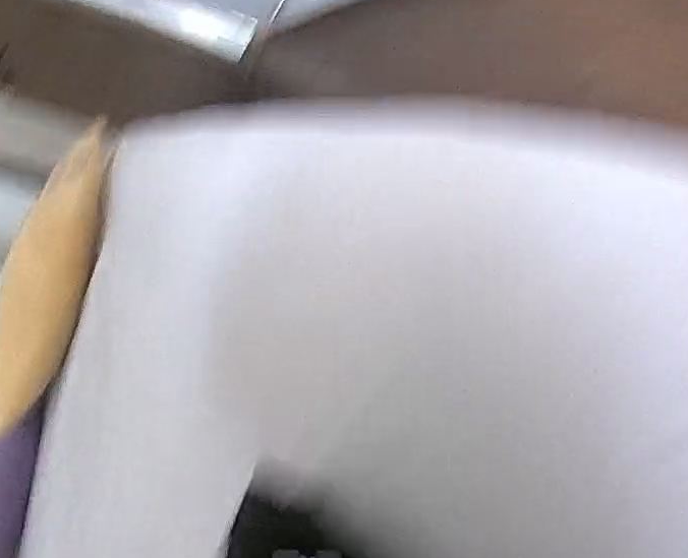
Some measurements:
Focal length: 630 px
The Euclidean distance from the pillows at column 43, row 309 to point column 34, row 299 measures 2.2 cm.
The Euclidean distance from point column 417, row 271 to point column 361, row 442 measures 5.3 cm.
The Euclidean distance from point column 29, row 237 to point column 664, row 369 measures 93.9 cm.
